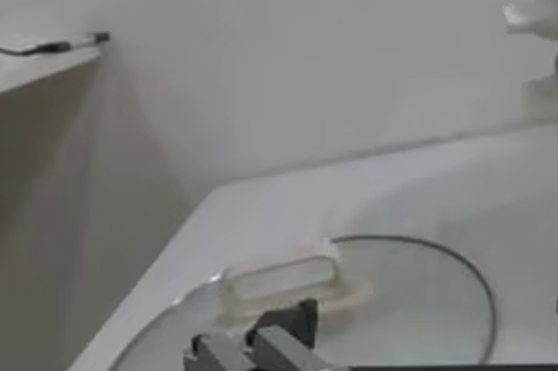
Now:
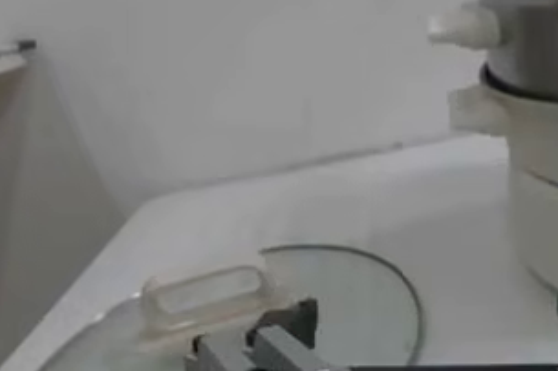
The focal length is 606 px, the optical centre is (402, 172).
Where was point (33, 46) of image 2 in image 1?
[107, 38]
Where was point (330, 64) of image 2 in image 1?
[393, 53]
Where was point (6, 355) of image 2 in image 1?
[84, 333]
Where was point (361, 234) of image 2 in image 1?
[428, 225]
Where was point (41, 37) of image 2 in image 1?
[114, 29]
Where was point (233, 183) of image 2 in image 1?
[297, 172]
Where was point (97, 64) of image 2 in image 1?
[168, 56]
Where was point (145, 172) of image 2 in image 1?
[213, 160]
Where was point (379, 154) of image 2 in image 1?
[442, 143]
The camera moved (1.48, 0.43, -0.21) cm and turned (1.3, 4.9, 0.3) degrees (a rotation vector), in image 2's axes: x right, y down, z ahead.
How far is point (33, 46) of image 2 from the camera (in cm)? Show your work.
Same point in image 1: (107, 38)
Lens distortion: small
Without the rotation = (107, 38) rotated by (-1.3, -4.9, -0.3) degrees = (41, 48)
Parallax in x = 41 - 33 = 8 px, too small to triangulate
Estimated depth ≈ 72.6 cm
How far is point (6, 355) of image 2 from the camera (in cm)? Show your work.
Same point in image 1: (84, 333)
Lens distortion: small
Without the rotation = (84, 333) rotated by (-1.3, -4.9, -0.3) degrees = (13, 358)
Parallax in x = 13 - 6 = 7 px, too small to triangulate
Estimated depth ≈ 86.7 cm
